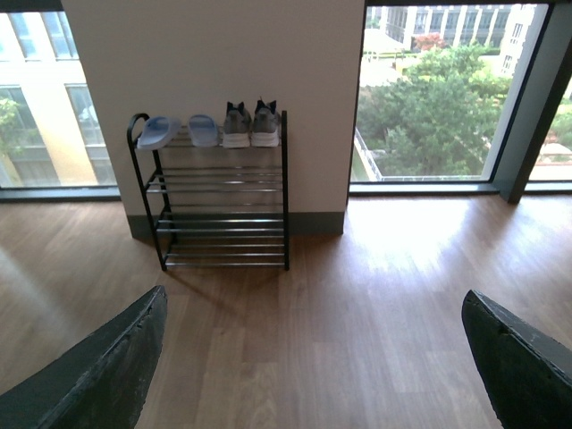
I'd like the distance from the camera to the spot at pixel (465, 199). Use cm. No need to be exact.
173 centimeters
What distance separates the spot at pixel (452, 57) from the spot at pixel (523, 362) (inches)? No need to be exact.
69 inches
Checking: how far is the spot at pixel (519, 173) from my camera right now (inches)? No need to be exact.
64 inches
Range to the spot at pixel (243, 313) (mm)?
1109 millimeters
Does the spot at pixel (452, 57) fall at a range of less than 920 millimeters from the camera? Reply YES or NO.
NO
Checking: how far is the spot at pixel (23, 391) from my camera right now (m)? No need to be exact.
0.06 meters
